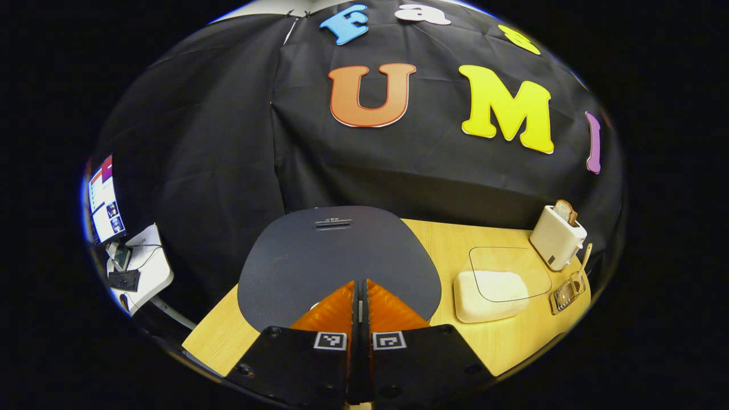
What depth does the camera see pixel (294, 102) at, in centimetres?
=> about 54.0 cm
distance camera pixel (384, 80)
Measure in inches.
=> about 17.2 in
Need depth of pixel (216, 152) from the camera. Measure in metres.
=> about 0.468 m
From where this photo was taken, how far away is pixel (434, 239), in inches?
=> about 19.3 in
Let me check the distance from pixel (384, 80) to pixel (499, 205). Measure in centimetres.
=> about 58.6 cm
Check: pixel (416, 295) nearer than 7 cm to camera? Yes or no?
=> no
